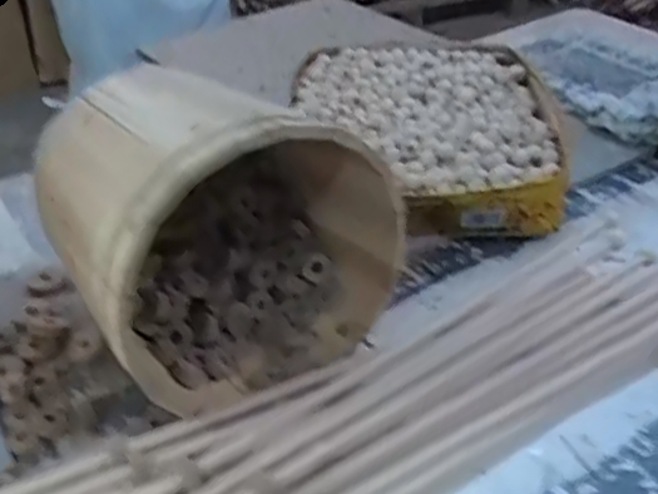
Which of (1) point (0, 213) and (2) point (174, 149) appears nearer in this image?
(2) point (174, 149)

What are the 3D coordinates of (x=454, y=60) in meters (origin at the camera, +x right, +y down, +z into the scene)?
(0.157, -0.234, 0.978)

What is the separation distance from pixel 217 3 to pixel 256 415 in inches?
81.53

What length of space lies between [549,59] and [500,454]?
0.776 m

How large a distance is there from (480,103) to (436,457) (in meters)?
0.479

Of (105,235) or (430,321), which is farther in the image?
(430,321)

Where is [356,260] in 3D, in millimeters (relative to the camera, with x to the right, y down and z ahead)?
(22, 11, 633)

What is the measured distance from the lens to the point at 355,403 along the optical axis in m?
0.572

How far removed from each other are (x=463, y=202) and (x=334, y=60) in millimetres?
355

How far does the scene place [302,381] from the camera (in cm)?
57.4

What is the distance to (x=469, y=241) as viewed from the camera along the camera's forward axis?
77.4cm

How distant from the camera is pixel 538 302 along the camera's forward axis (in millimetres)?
666

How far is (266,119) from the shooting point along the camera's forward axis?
498 millimetres

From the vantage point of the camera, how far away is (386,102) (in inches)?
35.26

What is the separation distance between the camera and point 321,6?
1.725 metres

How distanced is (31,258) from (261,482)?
1.267ft

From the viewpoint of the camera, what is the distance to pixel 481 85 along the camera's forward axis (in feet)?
3.074

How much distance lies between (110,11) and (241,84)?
86.5 centimetres

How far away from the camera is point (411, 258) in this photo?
753 mm

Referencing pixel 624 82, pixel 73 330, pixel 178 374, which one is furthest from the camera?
pixel 624 82

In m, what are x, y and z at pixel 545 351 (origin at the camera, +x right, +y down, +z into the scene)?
(0.175, 0.085, 0.632)

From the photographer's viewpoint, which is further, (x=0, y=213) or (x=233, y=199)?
(x=0, y=213)

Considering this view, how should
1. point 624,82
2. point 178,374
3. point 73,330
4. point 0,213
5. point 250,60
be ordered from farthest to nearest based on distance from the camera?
point 250,60 > point 624,82 > point 0,213 > point 73,330 > point 178,374
